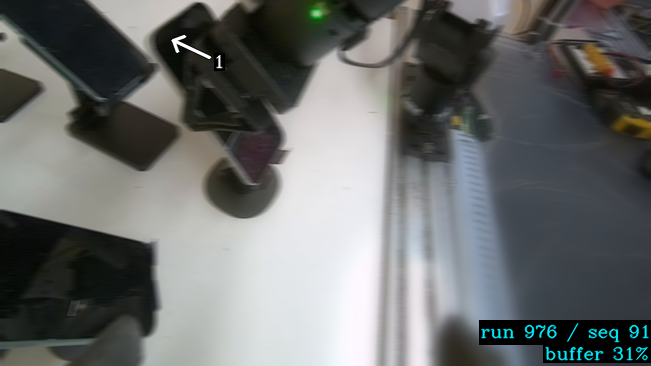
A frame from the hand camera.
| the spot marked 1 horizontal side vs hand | left |
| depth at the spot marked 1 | 24.3 cm |
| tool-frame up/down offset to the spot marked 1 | up: 5.0 cm |
